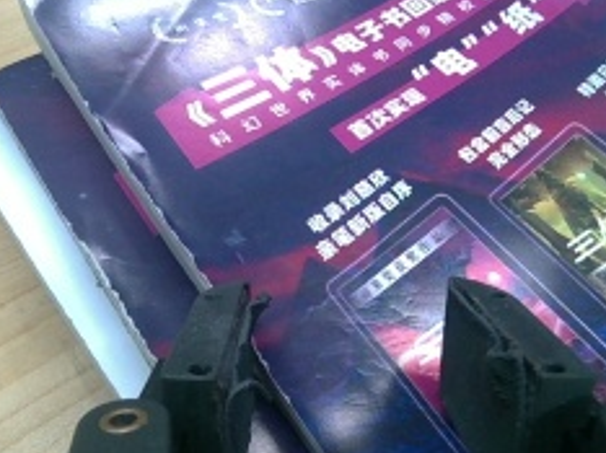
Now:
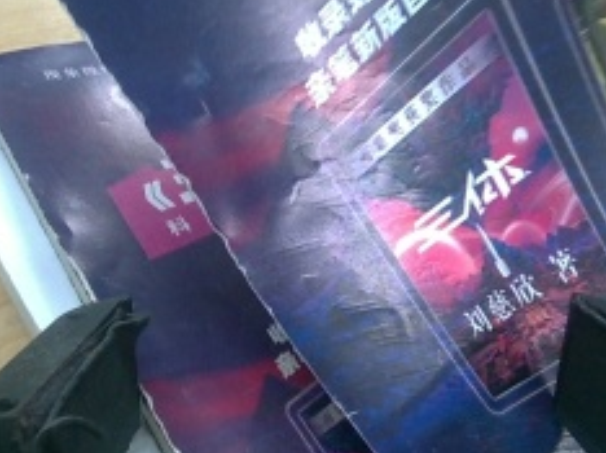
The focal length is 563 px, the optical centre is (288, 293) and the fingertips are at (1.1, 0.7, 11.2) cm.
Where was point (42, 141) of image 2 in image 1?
[55, 138]
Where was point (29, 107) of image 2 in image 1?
[40, 106]
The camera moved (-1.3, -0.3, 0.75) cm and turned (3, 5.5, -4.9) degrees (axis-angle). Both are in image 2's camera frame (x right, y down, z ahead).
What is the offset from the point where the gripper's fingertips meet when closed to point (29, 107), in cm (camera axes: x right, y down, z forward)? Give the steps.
Same point in image 1: (40, 106)
Lens distortion: small
With the camera's turn undone = (40, 106) rotated by (-3, -5.5, 4.9) degrees = (-6, 107)
Shift in x = -6 - 29 = -35 px
Pixels from centre = -6 - 288 = -294 px
Depth = (focal length * move right - pixels from centre * move ahead) / shift = (563 * (-1.3) - (-294) * 0.75) / (-35) = (-731.9 - (-220.5)) / (-35) = -511.4 / (-35) = 14.6 cm
Right of the camera = (x - centre x) * depth / focal length = (29 - 288) * 14.6 / 563 = -6.7 cm
Down from the camera = (y - centre y) * depth / focal length = (107 - 293) * 14.6 / 563 = -4.8 cm
From the fingertips = (right, down, depth) - fingertips = (-6.7, -4.8, 14.6) - (1.1, 0.7, 11.2) = (-7.8, -5.5, 3.4) cm
Would the fingertips close on that exact spot? no
